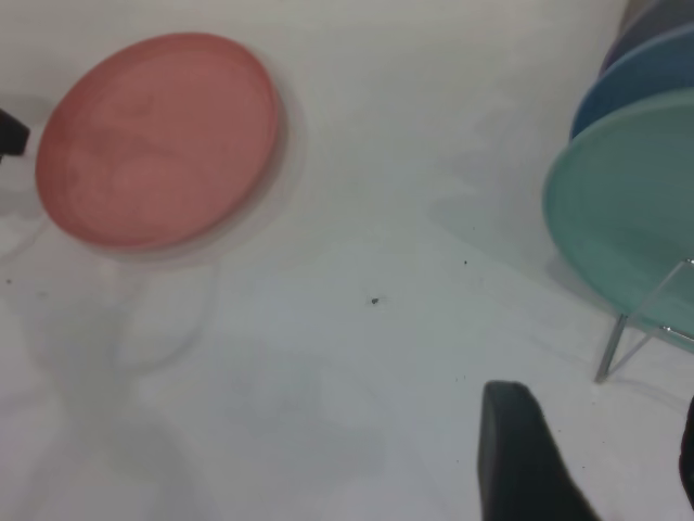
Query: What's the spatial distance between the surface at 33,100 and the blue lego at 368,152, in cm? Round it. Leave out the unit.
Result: Not in the image.
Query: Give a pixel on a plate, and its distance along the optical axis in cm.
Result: 157,135, 52 centimeters
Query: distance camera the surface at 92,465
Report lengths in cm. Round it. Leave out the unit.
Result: 43
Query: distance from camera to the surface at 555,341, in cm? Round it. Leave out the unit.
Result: 40
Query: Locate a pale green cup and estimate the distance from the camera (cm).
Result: Can't see any pale green cup.
